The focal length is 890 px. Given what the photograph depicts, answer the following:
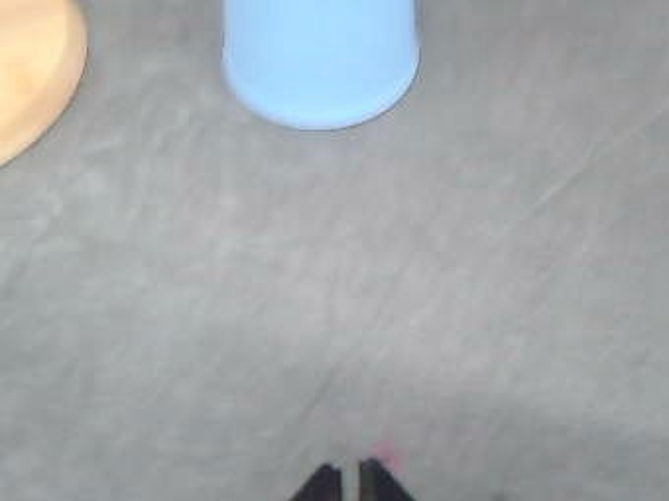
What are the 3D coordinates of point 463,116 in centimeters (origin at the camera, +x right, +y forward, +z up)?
(5.3, 36.6, 5.5)

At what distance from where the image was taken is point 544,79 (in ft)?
1.237

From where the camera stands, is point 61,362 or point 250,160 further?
point 250,160

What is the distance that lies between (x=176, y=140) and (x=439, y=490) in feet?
0.575

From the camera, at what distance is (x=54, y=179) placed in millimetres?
347

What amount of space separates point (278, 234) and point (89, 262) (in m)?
0.069

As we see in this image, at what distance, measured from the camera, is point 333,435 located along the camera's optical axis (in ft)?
0.936

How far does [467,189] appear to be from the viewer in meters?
0.343

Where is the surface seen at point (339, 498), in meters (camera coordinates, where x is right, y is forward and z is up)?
(0.001, 0.114, -0.032)

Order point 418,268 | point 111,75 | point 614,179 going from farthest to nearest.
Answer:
point 111,75 > point 614,179 > point 418,268

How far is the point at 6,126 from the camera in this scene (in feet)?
1.154

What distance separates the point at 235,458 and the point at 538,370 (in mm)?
105

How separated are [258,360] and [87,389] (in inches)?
2.25

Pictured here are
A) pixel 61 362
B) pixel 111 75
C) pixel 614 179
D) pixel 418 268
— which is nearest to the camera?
pixel 61 362

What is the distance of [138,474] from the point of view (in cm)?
27.8

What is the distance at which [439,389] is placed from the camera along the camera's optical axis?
294 mm

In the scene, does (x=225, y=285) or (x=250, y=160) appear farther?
(x=250, y=160)

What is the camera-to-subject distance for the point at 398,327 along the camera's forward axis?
30.8cm

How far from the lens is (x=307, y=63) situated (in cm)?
34.1

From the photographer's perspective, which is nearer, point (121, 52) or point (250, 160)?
point (250, 160)

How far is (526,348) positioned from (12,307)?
179mm

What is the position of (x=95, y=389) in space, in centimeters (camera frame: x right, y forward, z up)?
(-7.9, 29.5, -4.6)
